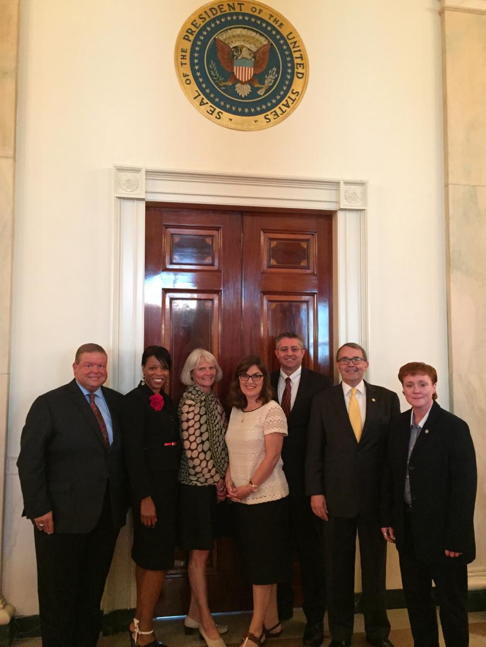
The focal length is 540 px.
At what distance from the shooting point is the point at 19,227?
3.38m

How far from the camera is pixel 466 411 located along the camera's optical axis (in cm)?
369

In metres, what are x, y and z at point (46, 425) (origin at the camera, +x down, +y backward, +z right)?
(0.51, -2.73, -0.99)

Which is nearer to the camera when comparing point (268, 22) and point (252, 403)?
point (252, 403)

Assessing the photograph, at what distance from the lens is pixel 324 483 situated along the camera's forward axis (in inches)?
121

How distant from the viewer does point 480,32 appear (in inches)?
153

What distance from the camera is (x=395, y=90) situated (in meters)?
3.86

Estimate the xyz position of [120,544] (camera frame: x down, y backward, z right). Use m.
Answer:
(1.37, -3.36, -0.76)

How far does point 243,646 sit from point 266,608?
9.0 inches

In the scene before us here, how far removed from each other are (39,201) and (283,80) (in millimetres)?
1836

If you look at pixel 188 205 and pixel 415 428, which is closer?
pixel 415 428

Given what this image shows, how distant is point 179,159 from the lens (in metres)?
3.58

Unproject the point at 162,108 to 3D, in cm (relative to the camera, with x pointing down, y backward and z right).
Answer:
(-142, -358, -53)

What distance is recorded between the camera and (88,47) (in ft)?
11.5

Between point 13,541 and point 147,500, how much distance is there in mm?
976

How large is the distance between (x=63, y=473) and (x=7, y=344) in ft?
3.08

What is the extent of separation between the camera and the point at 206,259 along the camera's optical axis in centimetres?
373

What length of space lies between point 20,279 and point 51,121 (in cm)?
102

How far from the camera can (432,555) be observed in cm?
257

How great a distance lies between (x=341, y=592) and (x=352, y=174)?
8.71 feet

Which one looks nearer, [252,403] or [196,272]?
[252,403]
